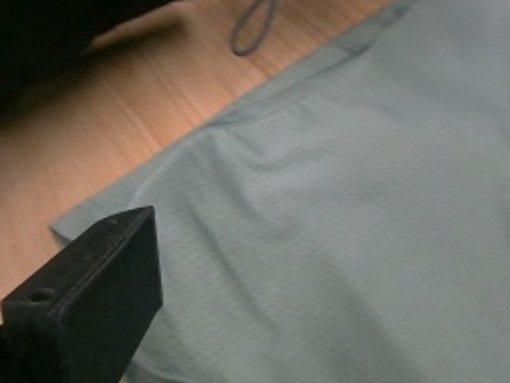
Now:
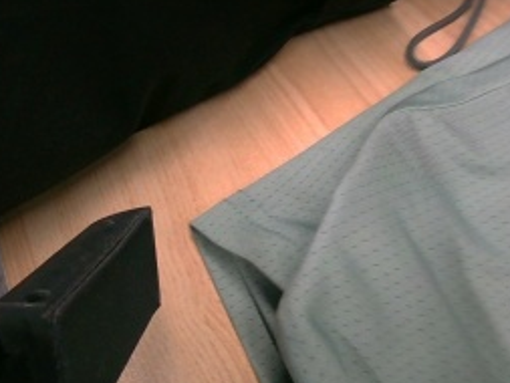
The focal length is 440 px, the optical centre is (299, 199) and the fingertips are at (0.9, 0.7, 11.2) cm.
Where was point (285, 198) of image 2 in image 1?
[127, 203]
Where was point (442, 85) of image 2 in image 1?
[242, 109]
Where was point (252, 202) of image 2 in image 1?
[99, 207]
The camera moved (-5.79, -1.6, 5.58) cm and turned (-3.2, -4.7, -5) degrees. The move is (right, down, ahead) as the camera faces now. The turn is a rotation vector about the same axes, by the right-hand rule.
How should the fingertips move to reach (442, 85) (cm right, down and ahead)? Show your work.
Match in image 1: (242, 109)
Lens distortion: small
Without the rotation = (242, 109) rotated by (3.2, 4.7, 5) degrees = (287, 81)
Disparity in x = 287 - 442 = -155 px
Pixels from centre = 287 - 299 = -12 px
Depth = (focal length * move right - pixels from centre * move ahead) / disparity = (440 * (-5.79) - (-12) * 5.58) / (-155) = (-2547.6 - (-66.96)) / (-155) = -2480.64 / (-155) = 16.0 cm
Right of the camera = (x - centre x) * depth / focal length = (442 - 299) * 16.0 / 440 = 5.2 cm
Down from the camera = (y - centre y) * depth / focal length = (85 - 199) * 16.0 / 440 = -4.1 cm
From the fingertips = (right, down, depth) - fingertips = (5.2, -4.1, 16.0) - (0.9, 0.7, 11.2) = (4.3, -4.8, 4.8) cm
Between the fingers? no
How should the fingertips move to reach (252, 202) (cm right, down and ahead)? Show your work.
Match in image 1: (99, 207)
Lens distortion: small
Without the rotation = (99, 207) rotated by (3.2, 4.7, 5) degrees = (142, 167)
Disparity in x = 142 - 252 = -110 px
Pixels from centre = 142 - 299 = -157 px
Depth = (focal length * move right - pixels from centre * move ahead) / disparity = (440 * (-5.79) - (-157) * 5.58) / (-110) = (-2547.6 - (-876.06)) / (-110) = -1671.54 / (-110) = 15.2 cm
Right of the camera = (x - centre x) * depth / focal length = (252 - 299) * 15.2 / 440 = -1.6 cm
Down from the camera = (y - centre y) * depth / focal length = (202 - 199) * 15.2 / 440 = 0.1 cm
From the fingertips = (right, down, depth) - fingertips = (-1.6, 0.1, 15.2) - (0.9, 0.7, 11.2) = (-2.5, -0.6, 4.0) cm
Between the fingers? no
